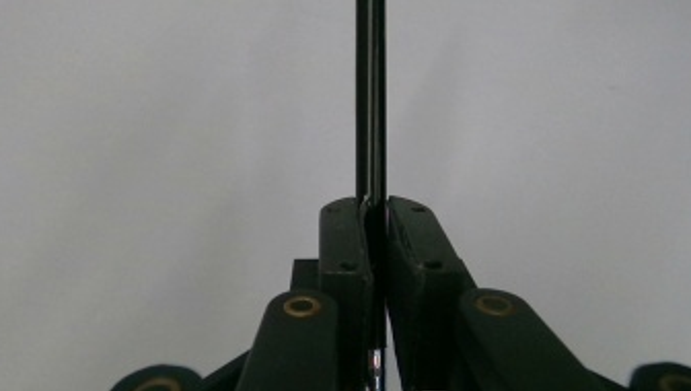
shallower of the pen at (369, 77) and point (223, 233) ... The pen at (369, 77).
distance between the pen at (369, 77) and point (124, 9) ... 176 mm.
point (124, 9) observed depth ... 210 mm.
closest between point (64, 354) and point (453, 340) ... Point (453, 340).
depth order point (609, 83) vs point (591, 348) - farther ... Point (609, 83).
